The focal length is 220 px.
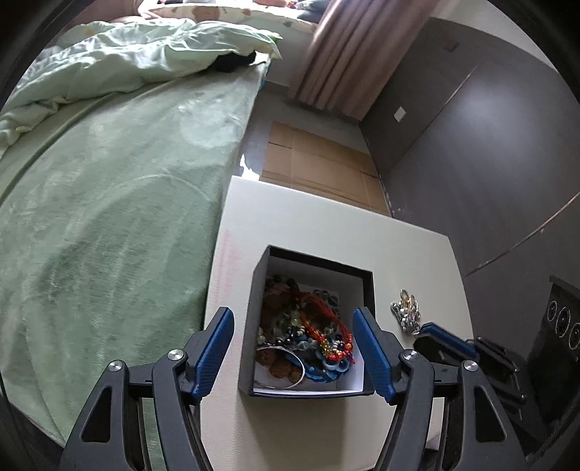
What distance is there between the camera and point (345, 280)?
0.682 feet

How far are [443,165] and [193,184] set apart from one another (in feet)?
3.210

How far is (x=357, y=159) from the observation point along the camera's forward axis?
4.081 feet

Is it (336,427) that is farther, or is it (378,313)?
(378,313)

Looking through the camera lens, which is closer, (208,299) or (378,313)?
(208,299)

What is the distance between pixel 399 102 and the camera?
1.032 m

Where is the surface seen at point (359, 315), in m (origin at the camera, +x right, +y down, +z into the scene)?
(0.036, 0.034, 0.112)

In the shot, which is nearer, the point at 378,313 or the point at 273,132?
the point at 378,313

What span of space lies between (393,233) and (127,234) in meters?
0.362

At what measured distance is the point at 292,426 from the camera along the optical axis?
16.0 cm

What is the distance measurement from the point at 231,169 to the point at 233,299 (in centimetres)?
20.4

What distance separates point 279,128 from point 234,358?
1.250m

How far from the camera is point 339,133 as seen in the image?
4.393 ft

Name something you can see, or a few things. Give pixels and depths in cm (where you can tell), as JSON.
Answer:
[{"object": "green blanket", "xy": [108, 217], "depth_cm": 18.3}, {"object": "black open box", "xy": [253, 319], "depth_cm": 15.5}, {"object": "dark wall", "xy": [489, 163]}, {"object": "white table", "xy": [326, 225], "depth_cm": 28.7}]

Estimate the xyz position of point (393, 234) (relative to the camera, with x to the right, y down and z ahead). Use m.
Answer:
(0.161, -0.027, 0.328)

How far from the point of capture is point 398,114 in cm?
104.8

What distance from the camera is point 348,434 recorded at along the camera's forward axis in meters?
0.168

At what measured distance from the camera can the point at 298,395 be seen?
0.129m
